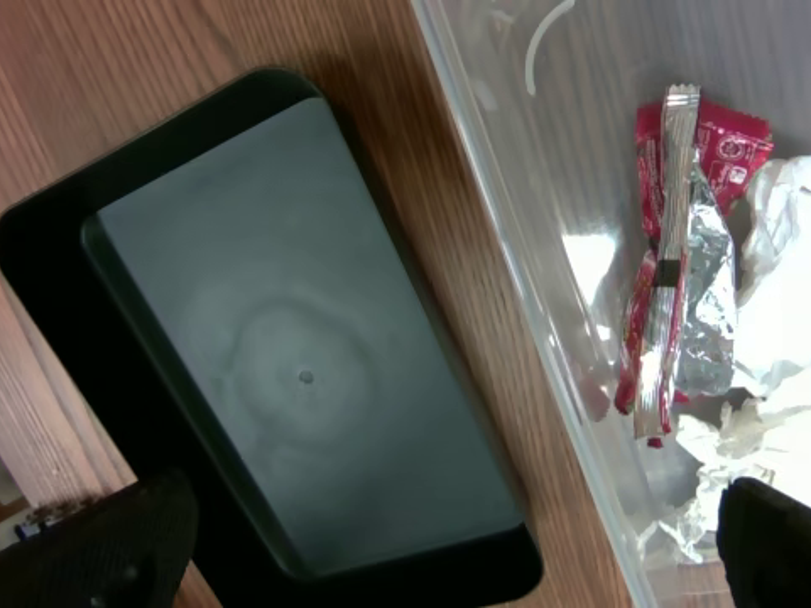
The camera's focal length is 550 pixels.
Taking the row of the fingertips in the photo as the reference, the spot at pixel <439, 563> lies below it.
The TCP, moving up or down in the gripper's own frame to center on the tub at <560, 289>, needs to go 4 cm down.
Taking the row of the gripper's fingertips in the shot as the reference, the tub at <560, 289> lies above it.
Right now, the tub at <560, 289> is 18 cm from the gripper tips.
